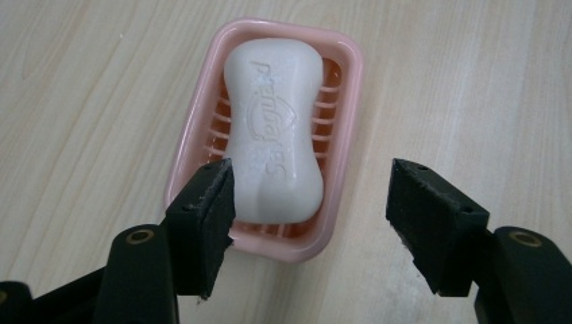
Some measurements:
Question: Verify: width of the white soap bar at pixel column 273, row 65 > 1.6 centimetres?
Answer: Yes.

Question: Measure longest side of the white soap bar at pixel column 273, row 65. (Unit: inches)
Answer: 3.4 inches.

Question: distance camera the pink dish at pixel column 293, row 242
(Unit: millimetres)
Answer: 137 millimetres.

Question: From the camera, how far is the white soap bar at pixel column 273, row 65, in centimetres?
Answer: 13.7 centimetres.

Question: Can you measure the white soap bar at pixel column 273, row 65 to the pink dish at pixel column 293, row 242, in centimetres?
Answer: 8.3 centimetres.

